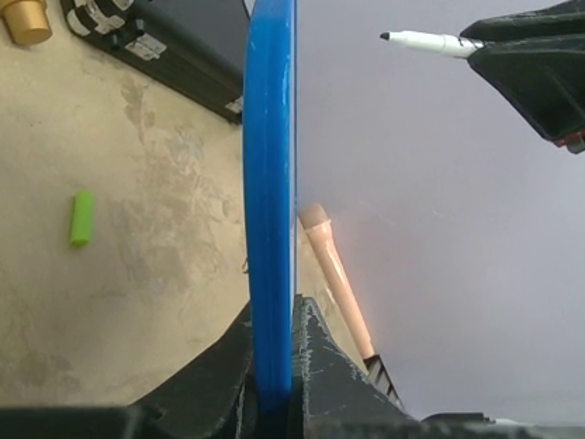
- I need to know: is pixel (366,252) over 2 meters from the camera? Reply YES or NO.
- NO
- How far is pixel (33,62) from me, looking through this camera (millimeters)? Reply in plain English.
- Looking through the camera, pixel (33,62) is about 395 millimeters away.
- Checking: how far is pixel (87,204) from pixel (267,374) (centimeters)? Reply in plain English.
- Pixel (87,204) and pixel (267,374) sit about 32 centimeters from each other.
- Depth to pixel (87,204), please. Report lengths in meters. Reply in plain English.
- Relative to the camera, pixel (87,204) sits at a depth of 0.37 meters.
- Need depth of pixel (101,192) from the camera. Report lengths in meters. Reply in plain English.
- Seen from the camera, pixel (101,192) lies at a depth of 0.40 meters.
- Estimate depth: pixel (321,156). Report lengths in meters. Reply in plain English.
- The camera is separated from pixel (321,156) by 0.80 meters.
